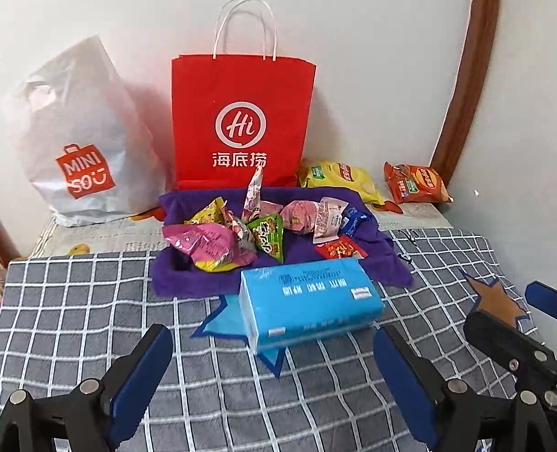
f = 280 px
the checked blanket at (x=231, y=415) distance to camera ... 23.1 centimetres.
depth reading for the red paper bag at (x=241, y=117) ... 44.1 centimetres.
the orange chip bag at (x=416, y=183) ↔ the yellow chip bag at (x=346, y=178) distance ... 20.7 centimetres.
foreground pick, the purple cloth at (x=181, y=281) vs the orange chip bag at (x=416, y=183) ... The purple cloth.
